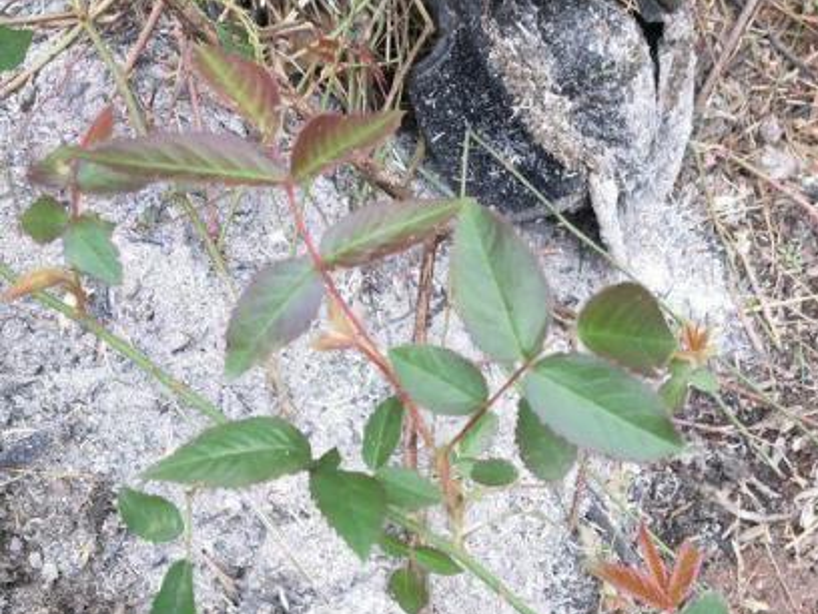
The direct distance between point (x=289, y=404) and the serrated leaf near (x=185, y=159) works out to 29.4 centimeters.
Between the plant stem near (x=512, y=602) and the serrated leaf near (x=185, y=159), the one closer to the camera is the serrated leaf.
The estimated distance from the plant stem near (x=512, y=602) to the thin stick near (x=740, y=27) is 42.8 centimeters.
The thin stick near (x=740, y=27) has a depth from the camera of 83.4 centimeters.
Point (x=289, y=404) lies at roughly 70.1 centimeters from the camera.
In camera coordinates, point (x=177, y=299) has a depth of 70.8 centimeters.
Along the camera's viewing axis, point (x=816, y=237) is 82.9 centimeters out.
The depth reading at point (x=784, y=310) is 81.3 centimeters.
